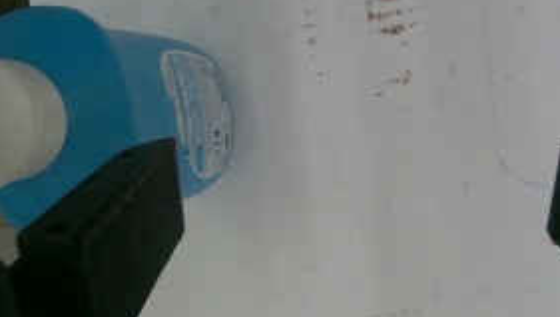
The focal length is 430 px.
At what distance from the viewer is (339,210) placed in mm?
299

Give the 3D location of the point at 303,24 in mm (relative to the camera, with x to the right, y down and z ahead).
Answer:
(16, -90, 286)

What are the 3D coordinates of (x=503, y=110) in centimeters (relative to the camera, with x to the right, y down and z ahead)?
(15.2, -3.2, 28.0)

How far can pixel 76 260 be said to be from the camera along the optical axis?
64 millimetres

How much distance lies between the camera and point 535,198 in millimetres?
285

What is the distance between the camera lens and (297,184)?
0.30m

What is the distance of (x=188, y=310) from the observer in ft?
1.05

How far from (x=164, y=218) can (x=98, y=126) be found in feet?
0.19

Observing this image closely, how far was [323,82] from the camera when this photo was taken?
0.29 metres

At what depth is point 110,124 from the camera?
0.450 ft

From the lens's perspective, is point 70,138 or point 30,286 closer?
point 30,286

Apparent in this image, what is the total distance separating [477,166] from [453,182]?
0.02 m

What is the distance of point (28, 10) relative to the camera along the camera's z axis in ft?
0.46

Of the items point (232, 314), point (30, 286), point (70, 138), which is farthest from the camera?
point (232, 314)

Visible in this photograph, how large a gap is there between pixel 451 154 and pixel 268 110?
129mm

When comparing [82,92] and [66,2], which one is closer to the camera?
[82,92]

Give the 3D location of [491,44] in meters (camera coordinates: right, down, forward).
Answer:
(0.143, -0.077, 0.275)

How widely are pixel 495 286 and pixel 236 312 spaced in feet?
0.60

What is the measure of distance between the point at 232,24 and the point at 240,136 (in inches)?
2.97

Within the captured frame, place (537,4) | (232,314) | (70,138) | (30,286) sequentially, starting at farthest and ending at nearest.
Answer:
1. (232,314)
2. (537,4)
3. (70,138)
4. (30,286)

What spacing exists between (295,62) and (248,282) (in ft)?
0.51

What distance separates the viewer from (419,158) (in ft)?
0.95

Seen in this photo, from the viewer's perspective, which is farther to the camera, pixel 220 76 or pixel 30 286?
pixel 220 76
